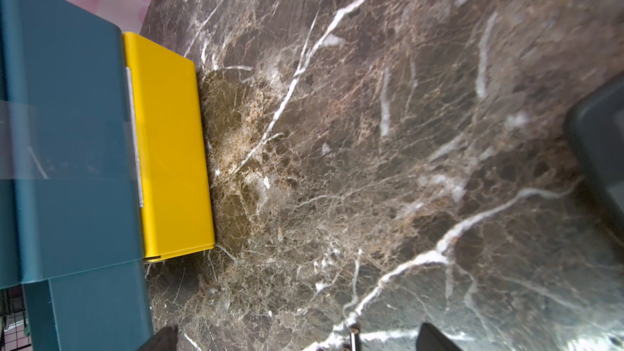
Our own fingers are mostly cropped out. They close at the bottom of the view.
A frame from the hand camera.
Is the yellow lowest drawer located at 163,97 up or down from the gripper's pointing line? You'd move up.
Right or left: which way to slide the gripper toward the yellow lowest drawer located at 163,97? That's left.
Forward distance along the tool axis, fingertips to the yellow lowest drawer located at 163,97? It's 20.0 cm.
